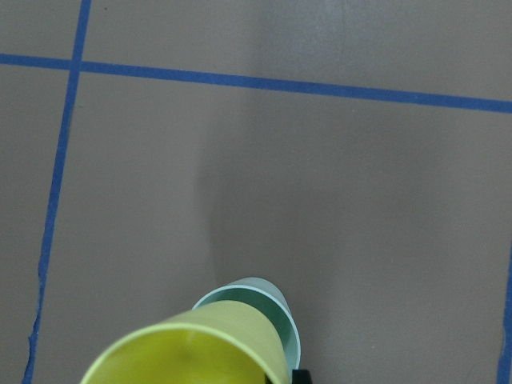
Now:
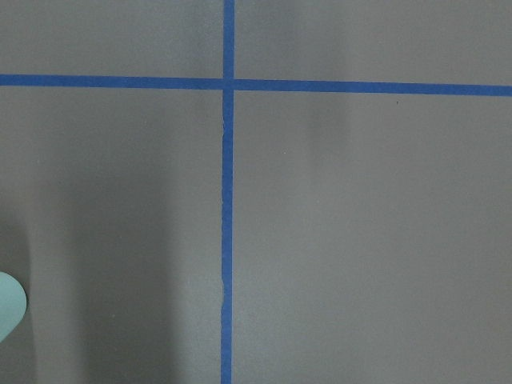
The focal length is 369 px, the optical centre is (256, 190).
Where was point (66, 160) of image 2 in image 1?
[344, 172]
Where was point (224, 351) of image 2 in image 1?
out of view
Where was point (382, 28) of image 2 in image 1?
out of view
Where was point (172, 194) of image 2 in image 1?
[454, 223]
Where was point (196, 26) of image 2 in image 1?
[501, 45]
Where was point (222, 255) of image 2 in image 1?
[504, 299]
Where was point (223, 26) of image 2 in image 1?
out of view
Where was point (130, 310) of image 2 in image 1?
[391, 343]
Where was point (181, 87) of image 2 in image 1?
[477, 108]
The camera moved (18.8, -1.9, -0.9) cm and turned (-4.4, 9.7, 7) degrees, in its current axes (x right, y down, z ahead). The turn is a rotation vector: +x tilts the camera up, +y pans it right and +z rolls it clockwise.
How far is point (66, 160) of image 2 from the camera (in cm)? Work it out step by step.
Same point in image 1: (344, 172)
Lens distortion: small
With the camera's turn undone = (344, 172) rotated by (4.4, -9.7, -7) degrees = (276, 138)
Shift in x = 276 - 66 = 210 px
Pixels from centre = 276 - 256 = 20 px
Depth = (focal length * move right - pixels from centre * move ahead) / shift = (369 * 18.8 - 20 * (-0.9)) / 210 = (6937.2 - (-18)) / 210 = 6955.2 / 210 = 33.1 cm
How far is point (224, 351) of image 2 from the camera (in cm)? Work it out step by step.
Same point in image 1: out of view, so can't triangulate
Depth ≈ 34.9 cm
